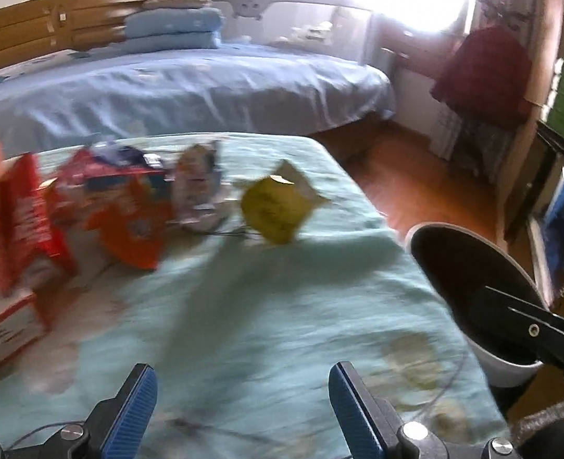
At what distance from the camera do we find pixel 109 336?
155mm

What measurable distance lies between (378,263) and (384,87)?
1.581 meters

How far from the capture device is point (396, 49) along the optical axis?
218.0 centimetres

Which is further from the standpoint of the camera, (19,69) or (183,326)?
(19,69)

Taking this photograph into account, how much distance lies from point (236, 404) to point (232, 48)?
6.183 ft

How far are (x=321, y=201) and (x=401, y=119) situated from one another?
255.5 centimetres

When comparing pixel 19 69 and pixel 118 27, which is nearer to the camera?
pixel 19 69

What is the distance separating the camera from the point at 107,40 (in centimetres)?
197.4

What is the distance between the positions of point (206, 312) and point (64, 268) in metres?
0.104

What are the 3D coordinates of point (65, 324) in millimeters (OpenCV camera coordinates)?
(-129, 53, 154)

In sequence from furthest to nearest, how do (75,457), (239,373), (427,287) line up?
1. (427,287)
2. (239,373)
3. (75,457)

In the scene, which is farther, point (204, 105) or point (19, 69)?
point (19, 69)

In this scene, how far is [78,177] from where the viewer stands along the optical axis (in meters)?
0.210

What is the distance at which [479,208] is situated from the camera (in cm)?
161.9

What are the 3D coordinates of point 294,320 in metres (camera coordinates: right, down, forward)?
(0.008, 0.054, 0.186)

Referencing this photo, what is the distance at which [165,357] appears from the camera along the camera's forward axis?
152 millimetres

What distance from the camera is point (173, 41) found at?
57.63 inches

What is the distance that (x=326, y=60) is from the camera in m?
1.230

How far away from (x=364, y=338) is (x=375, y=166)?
5.461 ft

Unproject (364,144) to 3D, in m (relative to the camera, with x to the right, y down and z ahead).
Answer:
(0.446, -0.467, 1.660)

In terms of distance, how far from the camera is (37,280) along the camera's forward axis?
0.174 meters

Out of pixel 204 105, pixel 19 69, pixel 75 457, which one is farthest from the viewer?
pixel 19 69

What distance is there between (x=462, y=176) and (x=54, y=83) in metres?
2.265
